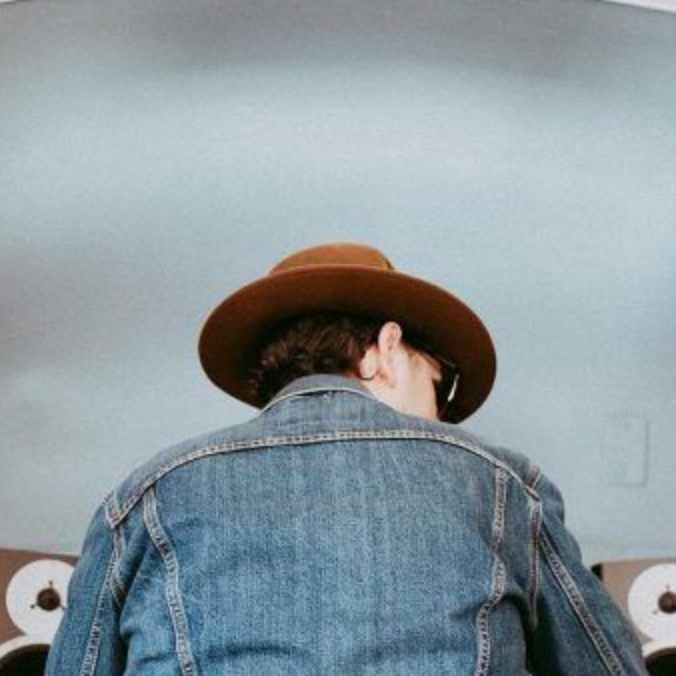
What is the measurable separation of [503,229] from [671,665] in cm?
88

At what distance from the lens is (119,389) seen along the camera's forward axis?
278 centimetres

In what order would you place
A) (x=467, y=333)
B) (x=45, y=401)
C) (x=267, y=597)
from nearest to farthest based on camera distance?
(x=267, y=597), (x=467, y=333), (x=45, y=401)

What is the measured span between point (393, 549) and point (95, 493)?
190 cm

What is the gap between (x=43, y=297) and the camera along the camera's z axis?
2.66 meters

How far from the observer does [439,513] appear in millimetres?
1022

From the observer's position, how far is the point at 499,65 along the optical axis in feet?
7.72

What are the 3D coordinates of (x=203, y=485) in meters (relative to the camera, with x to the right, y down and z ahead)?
(-0.11, 0.12, 1.05)

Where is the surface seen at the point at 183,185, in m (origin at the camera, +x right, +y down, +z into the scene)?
(-0.29, -0.28, 2.52)

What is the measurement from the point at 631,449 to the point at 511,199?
630mm

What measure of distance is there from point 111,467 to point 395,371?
5.04ft

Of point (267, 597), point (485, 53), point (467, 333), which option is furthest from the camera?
point (485, 53)

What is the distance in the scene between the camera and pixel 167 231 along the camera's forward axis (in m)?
2.58

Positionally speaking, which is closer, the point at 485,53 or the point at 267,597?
the point at 267,597

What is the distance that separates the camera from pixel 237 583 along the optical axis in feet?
3.26

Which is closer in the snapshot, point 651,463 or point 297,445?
point 297,445

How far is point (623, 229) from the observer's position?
8.39 ft

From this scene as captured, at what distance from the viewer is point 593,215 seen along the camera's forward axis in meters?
2.54

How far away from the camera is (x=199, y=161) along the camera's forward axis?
8.17 ft

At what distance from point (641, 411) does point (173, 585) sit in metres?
1.91

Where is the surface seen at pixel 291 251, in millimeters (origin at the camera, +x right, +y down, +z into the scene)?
(-91, -169, 2635)

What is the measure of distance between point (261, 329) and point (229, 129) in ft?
3.15
